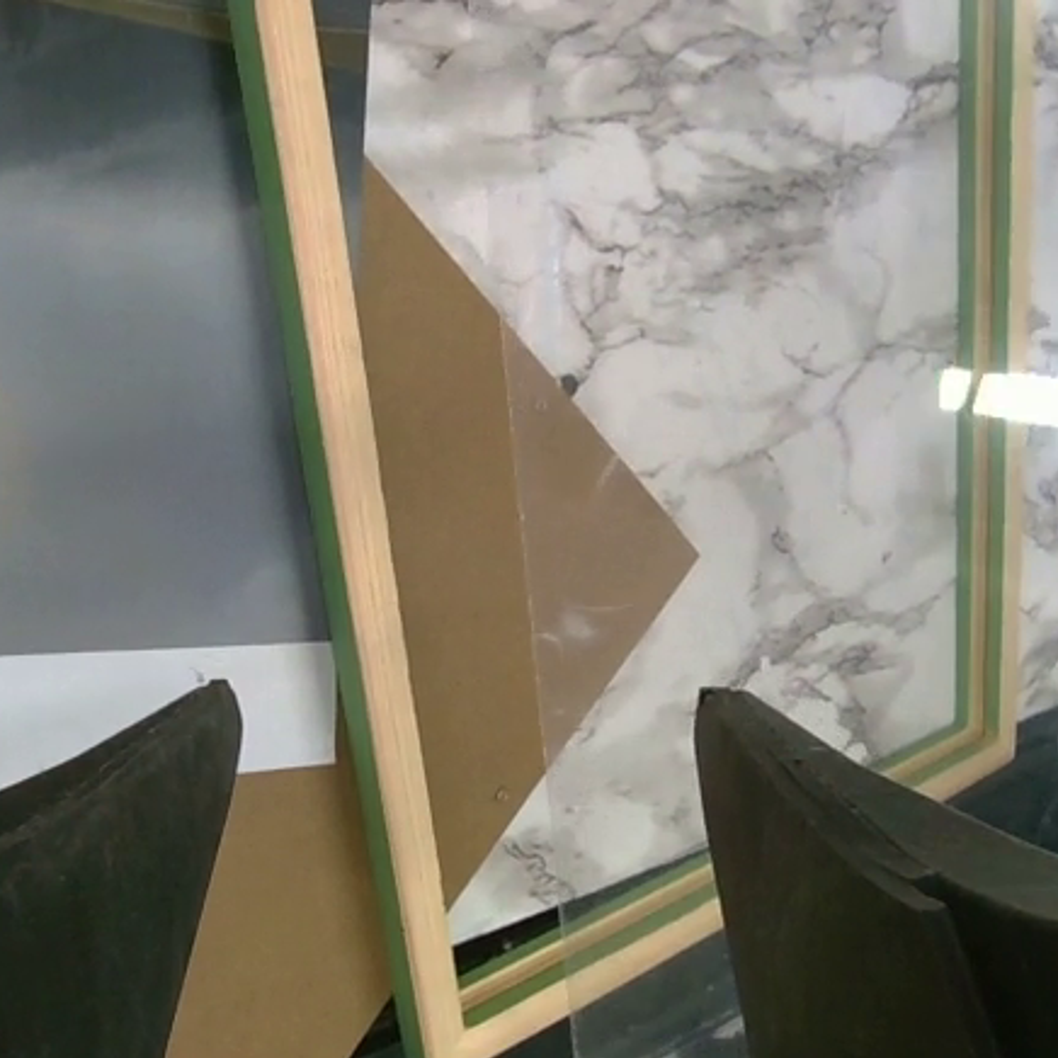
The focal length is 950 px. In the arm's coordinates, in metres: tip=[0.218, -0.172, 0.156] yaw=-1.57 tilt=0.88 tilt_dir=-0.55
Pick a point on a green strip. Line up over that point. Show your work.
Green strip: at (277, 260)
Spot straight below the gripper: (220, 595)
Error right in the image ≈ 0.016 m
Error up in the image ≈ 0.090 m
Image right, in the arm's axes = (cos(yaw), sin(yaw)) = (cos(-1.57), sin(-1.57)) = (0.001, -1.000)
Image up, in the arm's axes = (-sin(yaw), cos(yaw)) = (1.000, 0.001)
Move = error right × image right + error up × image up = 0.016 × (0.001, -1.000) + 0.090 × (1.000, 0.001) = (0.090, -0.016) m
New position = tip + move = (0.218, -0.172) + (0.090, -0.016) = (0.308, -0.188) m
Length of the move = √(0.090² + (-0.016)²) = 0.091 m
Lined up before moving (within 0.02 m)? 0.091 ≥ 0.02, so no
